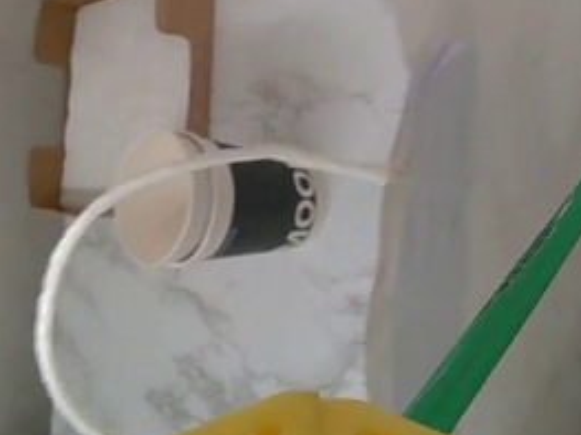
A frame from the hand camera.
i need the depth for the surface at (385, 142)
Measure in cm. 57.8 cm
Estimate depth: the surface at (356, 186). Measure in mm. 596 mm
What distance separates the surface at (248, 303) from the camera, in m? 0.678 m
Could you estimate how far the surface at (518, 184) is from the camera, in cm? 28.4 cm
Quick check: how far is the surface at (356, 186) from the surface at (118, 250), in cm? 30.5 cm
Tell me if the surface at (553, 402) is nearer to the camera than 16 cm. no
